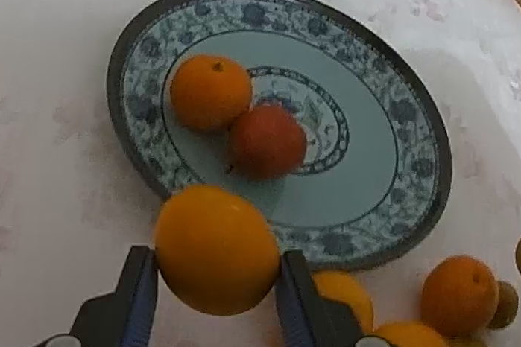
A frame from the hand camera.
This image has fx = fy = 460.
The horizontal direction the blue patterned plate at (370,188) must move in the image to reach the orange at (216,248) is left.
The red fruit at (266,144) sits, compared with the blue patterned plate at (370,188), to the left in the photo.
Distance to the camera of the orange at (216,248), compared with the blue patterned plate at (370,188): closer.
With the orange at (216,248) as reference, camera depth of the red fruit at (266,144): farther.
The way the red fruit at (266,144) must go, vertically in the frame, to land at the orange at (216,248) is down.
